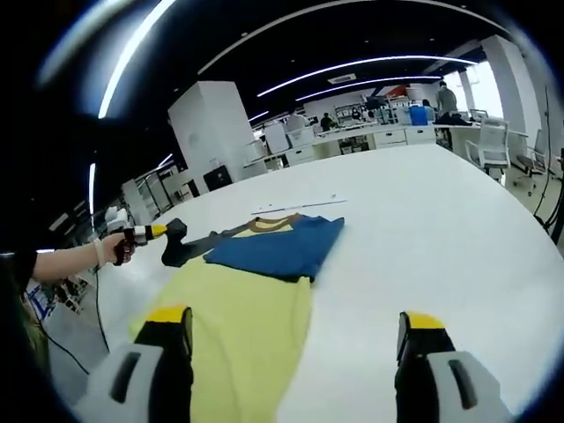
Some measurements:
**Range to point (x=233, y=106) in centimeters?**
approx. 272.7 centimetres

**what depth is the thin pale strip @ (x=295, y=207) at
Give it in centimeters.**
approx. 49.8 centimetres

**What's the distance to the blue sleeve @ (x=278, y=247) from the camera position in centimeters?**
approx. 33.5 centimetres

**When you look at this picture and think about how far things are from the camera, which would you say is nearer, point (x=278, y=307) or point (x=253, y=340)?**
point (x=253, y=340)

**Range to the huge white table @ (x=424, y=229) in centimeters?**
approx. 24.8 centimetres

